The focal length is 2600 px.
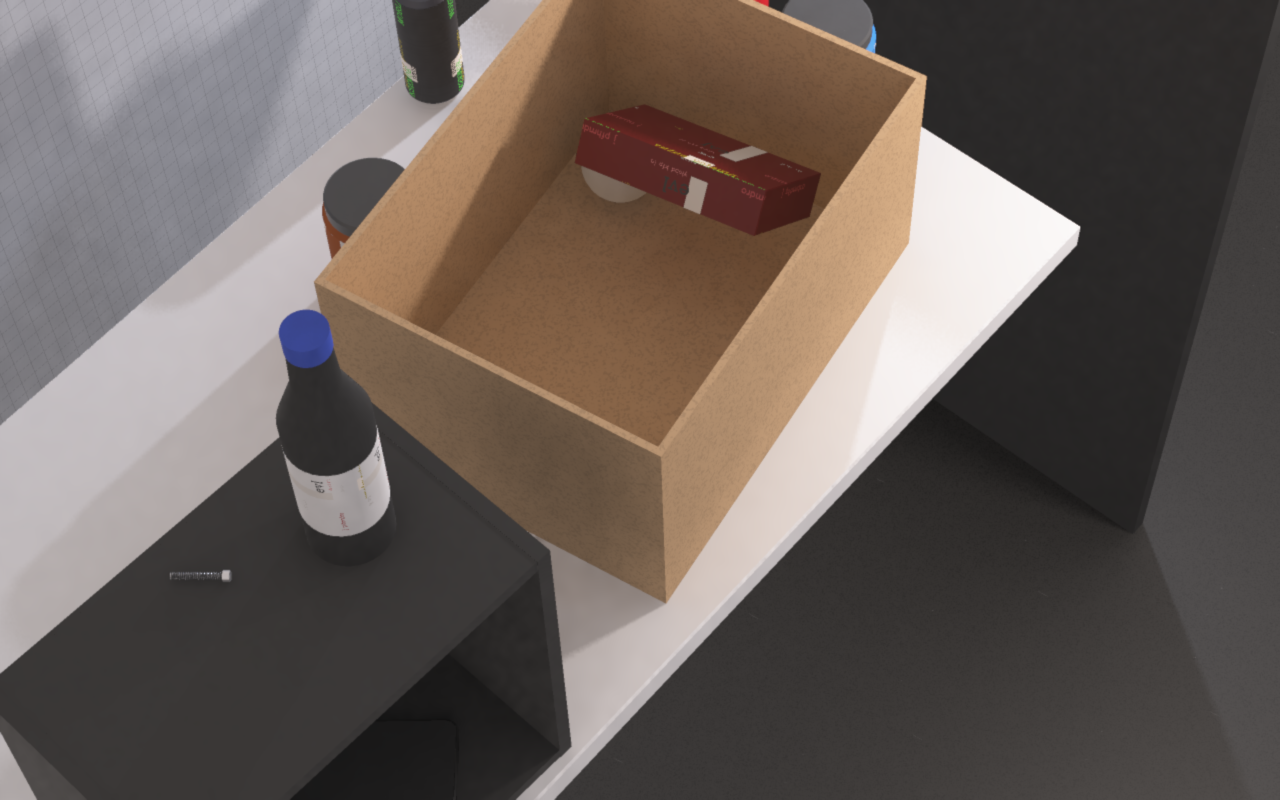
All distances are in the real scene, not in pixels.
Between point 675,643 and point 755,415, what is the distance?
186mm

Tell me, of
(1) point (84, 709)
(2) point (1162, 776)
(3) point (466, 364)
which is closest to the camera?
(1) point (84, 709)

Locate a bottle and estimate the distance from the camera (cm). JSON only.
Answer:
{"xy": [332, 448], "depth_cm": 157.9}

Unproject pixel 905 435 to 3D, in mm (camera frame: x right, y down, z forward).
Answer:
(320, 43, 3130)

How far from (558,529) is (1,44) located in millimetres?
706

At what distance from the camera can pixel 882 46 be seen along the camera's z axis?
2.720m

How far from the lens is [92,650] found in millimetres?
1670

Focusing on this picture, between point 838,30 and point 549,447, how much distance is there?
477mm

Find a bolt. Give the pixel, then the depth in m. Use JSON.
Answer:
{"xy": [222, 575], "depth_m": 1.688}

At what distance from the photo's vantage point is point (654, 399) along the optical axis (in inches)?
83.33

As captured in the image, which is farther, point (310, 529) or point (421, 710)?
point (421, 710)

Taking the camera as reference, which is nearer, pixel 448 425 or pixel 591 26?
pixel 448 425

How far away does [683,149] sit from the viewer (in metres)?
2.066

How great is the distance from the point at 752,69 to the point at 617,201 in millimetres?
171

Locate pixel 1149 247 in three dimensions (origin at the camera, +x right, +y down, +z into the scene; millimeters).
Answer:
(517, -155, 2637)

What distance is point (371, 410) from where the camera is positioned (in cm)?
159.7

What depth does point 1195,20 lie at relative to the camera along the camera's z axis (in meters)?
2.351

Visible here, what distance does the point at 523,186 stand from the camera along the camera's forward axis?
2184 mm

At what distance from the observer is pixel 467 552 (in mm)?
1702
